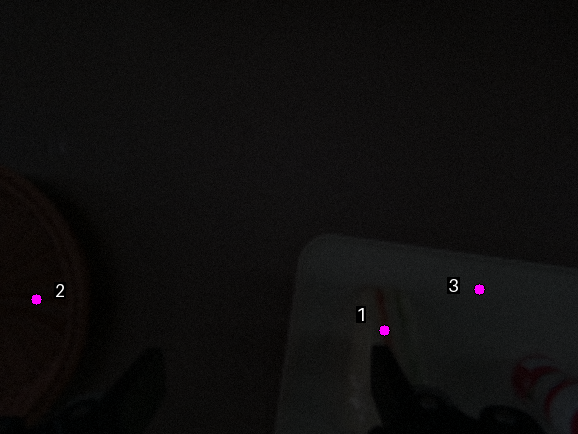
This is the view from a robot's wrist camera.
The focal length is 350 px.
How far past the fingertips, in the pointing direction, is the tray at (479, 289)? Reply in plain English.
Around 0.184 meters forward.
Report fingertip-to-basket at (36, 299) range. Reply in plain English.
0.348 meters from the fingertips.
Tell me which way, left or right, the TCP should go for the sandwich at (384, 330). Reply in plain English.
Looks like right.
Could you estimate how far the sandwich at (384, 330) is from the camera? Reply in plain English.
It's about 0.320 meters away.
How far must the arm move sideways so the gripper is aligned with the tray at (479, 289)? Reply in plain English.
For the tray at (479, 289): 0.203 meters to the right.
